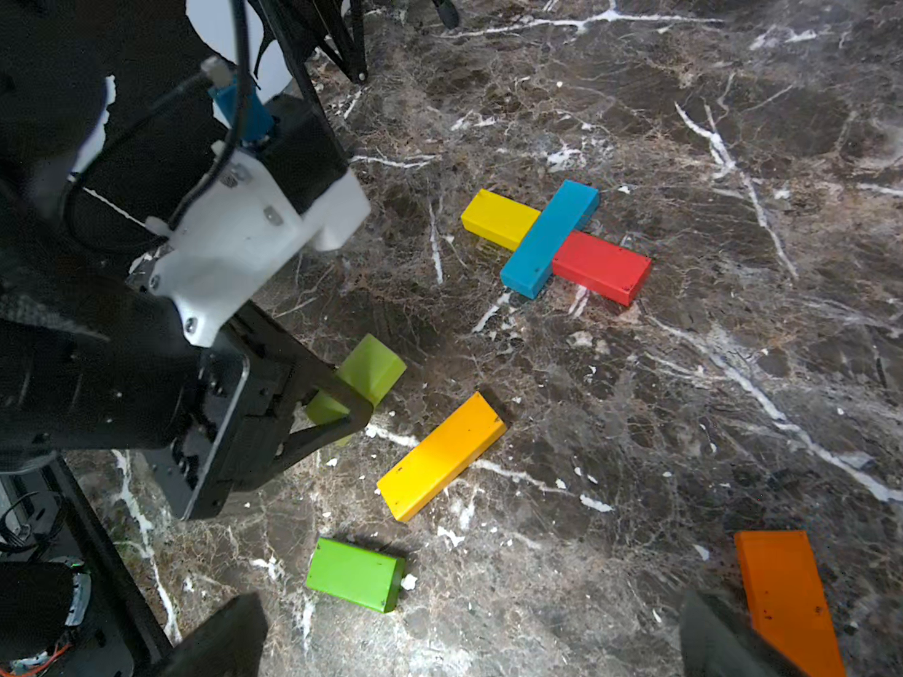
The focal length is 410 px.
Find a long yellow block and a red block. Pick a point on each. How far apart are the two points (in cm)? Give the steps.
Long yellow block: at (451, 449), depth ≈ 26.9 cm
Red block: at (594, 265), depth ≈ 28.7 cm
Offset across the image ≈ 15.3 cm
Depth offset = 28.7 − 26.9 = 1.8 cm
Distance = √(offset across the image² + depth offset²) = √(15.3² + 1.8²) = 15.4 cm
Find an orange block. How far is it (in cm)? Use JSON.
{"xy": [778, 566], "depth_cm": 20.0}
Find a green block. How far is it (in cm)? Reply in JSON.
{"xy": [356, 574], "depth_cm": 25.9}
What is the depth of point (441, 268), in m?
0.34
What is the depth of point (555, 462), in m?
0.26
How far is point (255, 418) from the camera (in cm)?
15.6
